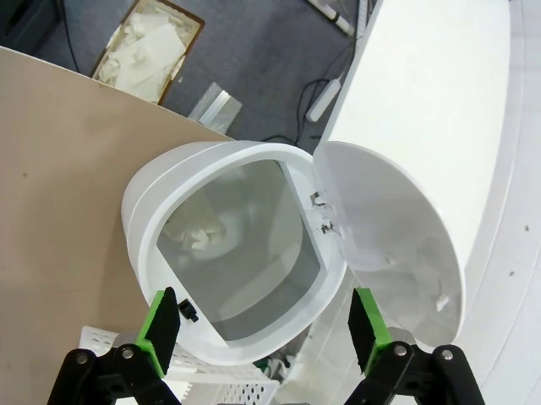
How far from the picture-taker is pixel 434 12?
44.2 centimetres

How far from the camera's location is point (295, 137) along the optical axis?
1380mm

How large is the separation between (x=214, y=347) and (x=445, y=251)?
0.468ft

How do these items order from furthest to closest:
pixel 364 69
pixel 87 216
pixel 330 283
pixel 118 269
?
1. pixel 364 69
2. pixel 118 269
3. pixel 87 216
4. pixel 330 283

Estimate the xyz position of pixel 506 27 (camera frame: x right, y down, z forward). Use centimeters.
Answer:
(80.8, -62.5, 68.0)

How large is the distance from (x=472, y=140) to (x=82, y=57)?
121.7 cm

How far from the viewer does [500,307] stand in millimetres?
860

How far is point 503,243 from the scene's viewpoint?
921 millimetres

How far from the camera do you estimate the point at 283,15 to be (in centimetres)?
121.7

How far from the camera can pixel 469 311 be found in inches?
37.38

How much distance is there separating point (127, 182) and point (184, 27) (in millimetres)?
846

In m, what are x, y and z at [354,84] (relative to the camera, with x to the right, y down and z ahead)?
(0.110, -0.164, 0.370)

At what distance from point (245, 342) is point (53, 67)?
26.8 cm

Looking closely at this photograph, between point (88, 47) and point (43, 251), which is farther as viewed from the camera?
point (88, 47)

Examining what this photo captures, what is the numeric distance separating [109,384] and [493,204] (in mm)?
1309

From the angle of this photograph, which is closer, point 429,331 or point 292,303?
point 429,331

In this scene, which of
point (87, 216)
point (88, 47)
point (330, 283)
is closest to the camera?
point (330, 283)

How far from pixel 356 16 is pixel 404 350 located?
1.773 meters

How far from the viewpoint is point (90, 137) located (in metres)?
0.225

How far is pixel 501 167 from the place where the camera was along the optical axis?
994mm

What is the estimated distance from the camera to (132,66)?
843 mm

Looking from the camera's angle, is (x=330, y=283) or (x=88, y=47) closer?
(x=330, y=283)

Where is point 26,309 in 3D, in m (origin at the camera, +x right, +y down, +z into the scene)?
(-0.233, 0.095, 0.215)
